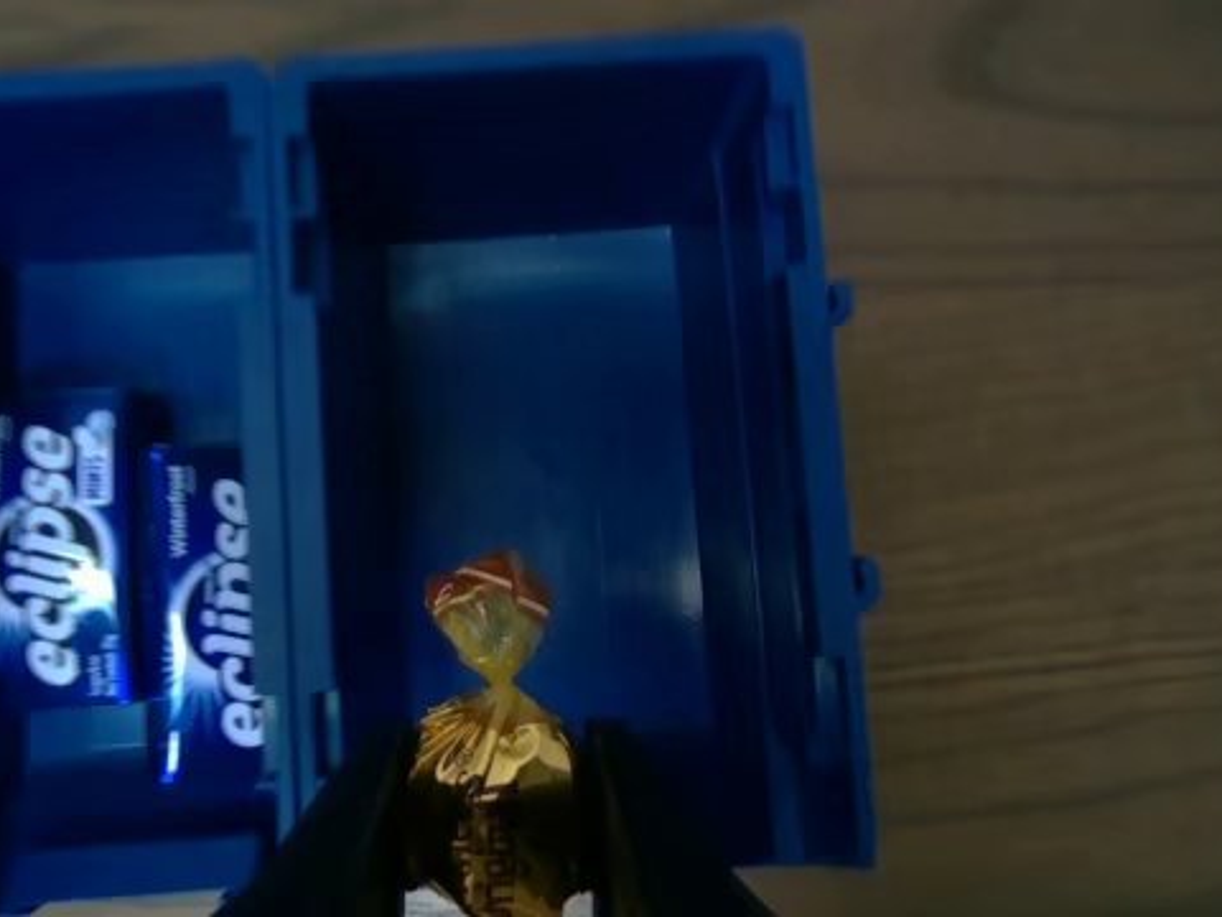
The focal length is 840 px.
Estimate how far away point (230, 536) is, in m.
0.194
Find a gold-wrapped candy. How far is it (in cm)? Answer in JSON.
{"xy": [495, 836], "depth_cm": 7.7}
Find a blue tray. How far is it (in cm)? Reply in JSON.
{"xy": [444, 266], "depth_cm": 23.1}
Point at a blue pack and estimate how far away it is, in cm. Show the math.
Location: (199, 607)
Opposite edges: (188, 449), (210, 775)
Size in pixels = sqrt((210 - 188)^2 + (775 - 449)^2) = 327 px
True size: about 7.5 cm
Depth = focal length * true size / size in pixels = 840 * 7.5 / 327 = 19.3 cm
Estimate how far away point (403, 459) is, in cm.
22.5
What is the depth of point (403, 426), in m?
0.225
